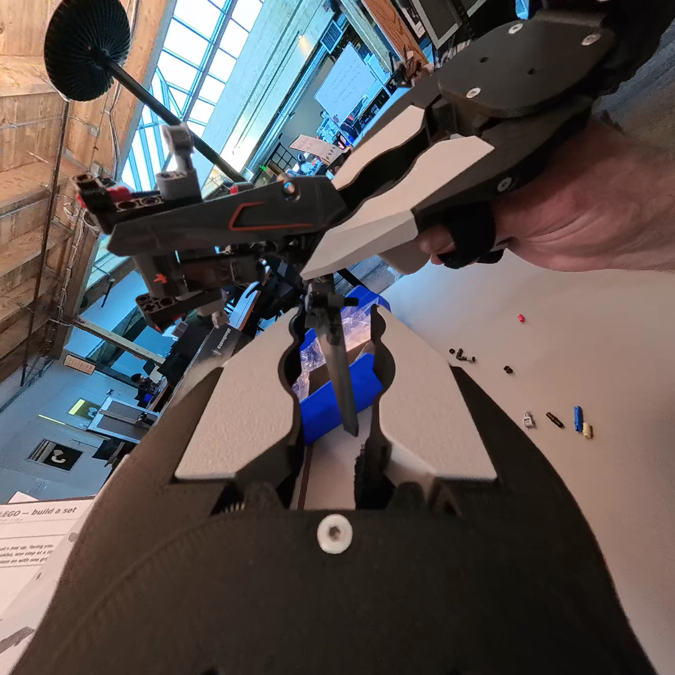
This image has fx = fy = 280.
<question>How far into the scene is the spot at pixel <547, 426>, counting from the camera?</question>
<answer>11.0 inches</answer>
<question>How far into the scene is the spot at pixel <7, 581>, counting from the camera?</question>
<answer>11.9 inches</answer>
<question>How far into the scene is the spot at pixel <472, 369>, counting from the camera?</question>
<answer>15.1 inches</answer>
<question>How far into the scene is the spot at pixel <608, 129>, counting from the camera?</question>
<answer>5.3 inches</answer>
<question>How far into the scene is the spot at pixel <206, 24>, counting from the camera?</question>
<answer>171.7 inches</answer>
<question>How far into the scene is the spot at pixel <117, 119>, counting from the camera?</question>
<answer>139.3 inches</answer>
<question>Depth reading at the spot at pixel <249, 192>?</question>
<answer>4.7 inches</answer>
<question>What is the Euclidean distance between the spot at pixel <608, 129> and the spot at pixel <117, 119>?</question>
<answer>203.4 inches</answer>
